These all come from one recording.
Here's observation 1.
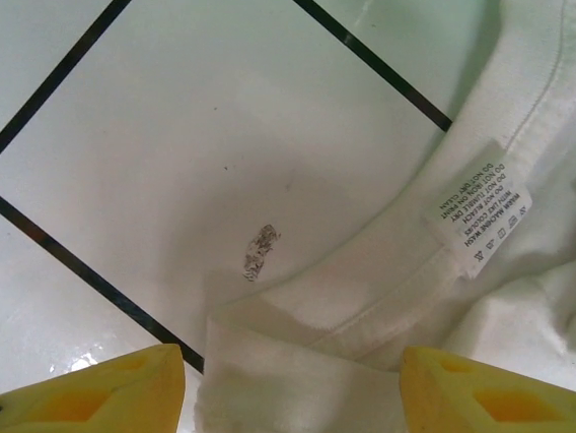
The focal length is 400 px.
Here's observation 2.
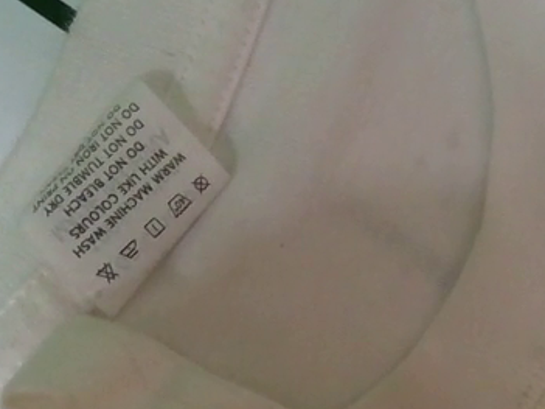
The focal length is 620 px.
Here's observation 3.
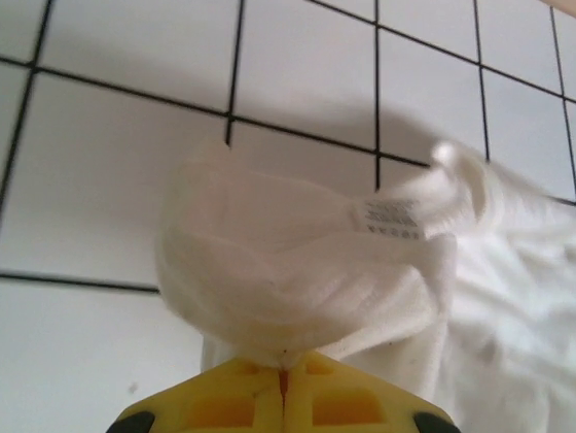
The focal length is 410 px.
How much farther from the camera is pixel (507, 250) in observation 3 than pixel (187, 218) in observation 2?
183 mm.

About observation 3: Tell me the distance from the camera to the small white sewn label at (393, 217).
247 mm.

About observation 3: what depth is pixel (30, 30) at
194 mm.

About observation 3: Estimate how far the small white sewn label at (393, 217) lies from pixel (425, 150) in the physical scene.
68 mm.

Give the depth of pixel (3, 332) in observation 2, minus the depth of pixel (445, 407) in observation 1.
35 mm.

